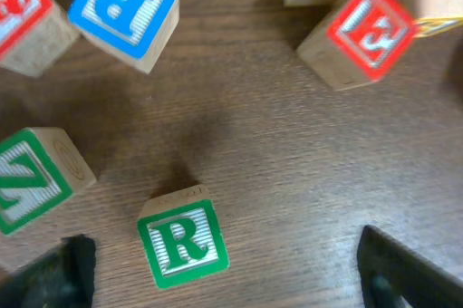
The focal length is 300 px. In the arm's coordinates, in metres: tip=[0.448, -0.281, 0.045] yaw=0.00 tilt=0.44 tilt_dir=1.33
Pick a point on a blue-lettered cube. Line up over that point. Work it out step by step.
Blue-lettered cube: at (122, 12)
Spot straight below the gripper: (209, 230)
Gap right in the image ≈ -0.032 m
Gap up in the image ≈ 0.082 m
Image right, in the arm's axes = (cos(yaw), sin(yaw)) = (cos(0.00), sin(0.00)) = (1.000, 0.000)
Image up, in the arm's axes = (-sin(yaw), cos(yaw)) = (0.000, 1.000)
Move = gap right × image right + gap up × image up = -0.032 × (1.000, 0.000) + 0.082 × (0.000, 1.000) = (-0.032, 0.082) m
Target = tip + move = (0.448, -0.281) + (-0.032, 0.082) = (0.416, -0.199) m
Length of the move = √((-0.032)² + 0.082²) = 0.088 m
Lined up already (within 0.02 m)? 0.088 ≥ 0.02, so no
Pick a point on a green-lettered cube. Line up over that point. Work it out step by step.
Green-lettered cube: at (28, 175)
Spot straight below the gripper: (209, 230)
Gap right in the image ≈ -0.066 m
Gap up in the image ≈ 0.022 m
Image right, in the arm's axes = (cos(yaw), sin(yaw)) = (cos(0.00), sin(0.00)) = (1.000, 0.000)
Image up, in the arm's axes = (-sin(yaw), cos(yaw)) = (0.000, 1.000)
Move = gap right × image right + gap up × image up = -0.066 × (1.000, 0.000) + 0.022 × (0.000, 1.000) = (-0.066, 0.022) m
Target = tip + move = (0.448, -0.281) + (-0.066, 0.022) = (0.382, -0.259) m
Length of the move = √((-0.066)² + 0.022²) = 0.070 m
Lined up already (within 0.02 m)? 0.070 ≥ 0.02, so no
